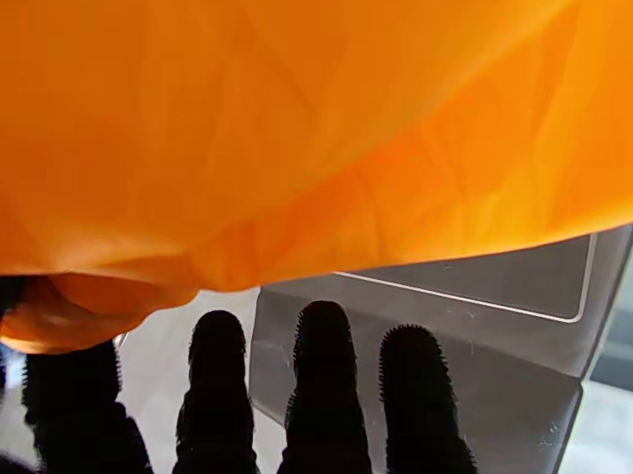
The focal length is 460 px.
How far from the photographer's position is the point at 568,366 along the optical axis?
446 mm

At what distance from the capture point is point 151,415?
0.73m

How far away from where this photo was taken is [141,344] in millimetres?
753

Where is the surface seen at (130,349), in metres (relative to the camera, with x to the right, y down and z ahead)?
(-0.330, 0.200, 0.768)

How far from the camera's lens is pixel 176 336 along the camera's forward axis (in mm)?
711

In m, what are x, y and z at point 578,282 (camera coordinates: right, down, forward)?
(0.230, 0.041, 0.451)

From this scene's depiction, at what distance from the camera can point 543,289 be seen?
1.516ft

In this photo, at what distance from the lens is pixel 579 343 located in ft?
1.46

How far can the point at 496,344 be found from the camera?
1.568 ft

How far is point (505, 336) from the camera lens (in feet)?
1.55

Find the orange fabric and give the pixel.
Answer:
(227, 94)
